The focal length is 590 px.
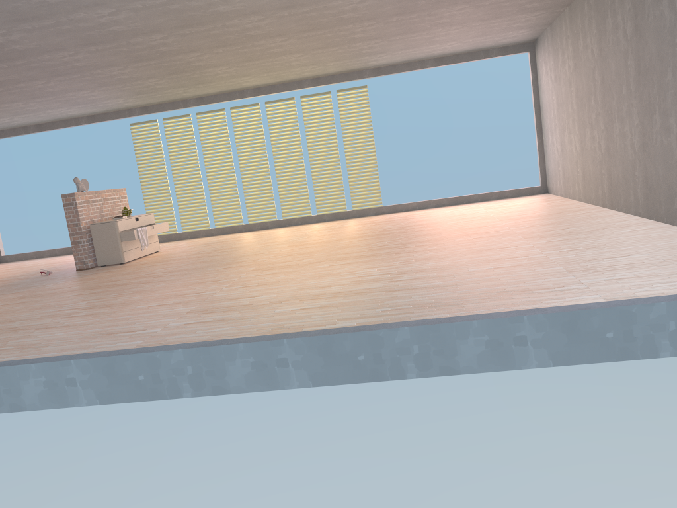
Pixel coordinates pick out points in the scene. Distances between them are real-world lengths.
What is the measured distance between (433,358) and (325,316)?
1088 millimetres

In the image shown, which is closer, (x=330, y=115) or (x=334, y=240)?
(x=334, y=240)

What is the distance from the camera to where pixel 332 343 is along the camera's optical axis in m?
2.62

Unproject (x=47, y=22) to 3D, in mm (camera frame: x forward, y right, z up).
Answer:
(5120, -2543, 2018)

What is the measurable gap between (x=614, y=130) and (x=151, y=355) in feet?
17.8

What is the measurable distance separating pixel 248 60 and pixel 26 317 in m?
4.49

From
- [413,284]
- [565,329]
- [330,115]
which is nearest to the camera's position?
[565,329]

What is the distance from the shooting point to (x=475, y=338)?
253 centimetres

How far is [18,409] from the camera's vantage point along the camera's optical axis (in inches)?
114

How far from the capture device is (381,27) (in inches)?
277

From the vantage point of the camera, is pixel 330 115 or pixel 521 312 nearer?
pixel 521 312

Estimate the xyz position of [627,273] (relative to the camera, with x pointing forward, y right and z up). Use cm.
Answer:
(354, 175, -12)

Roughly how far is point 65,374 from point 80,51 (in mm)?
4567

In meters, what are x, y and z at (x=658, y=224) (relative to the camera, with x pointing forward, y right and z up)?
(5.16, 2.81, 0.26)

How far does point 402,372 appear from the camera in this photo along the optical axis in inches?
102

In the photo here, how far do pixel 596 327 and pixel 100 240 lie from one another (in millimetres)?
7127

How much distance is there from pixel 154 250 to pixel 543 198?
6065 mm

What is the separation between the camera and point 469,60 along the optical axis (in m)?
9.68

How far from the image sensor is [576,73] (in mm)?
7337

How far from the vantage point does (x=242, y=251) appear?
7.66 metres

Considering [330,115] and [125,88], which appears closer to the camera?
[125,88]

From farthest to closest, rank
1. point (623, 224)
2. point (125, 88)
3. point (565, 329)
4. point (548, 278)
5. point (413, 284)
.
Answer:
point (125, 88) → point (623, 224) → point (413, 284) → point (548, 278) → point (565, 329)

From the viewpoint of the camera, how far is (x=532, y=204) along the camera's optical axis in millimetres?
8347
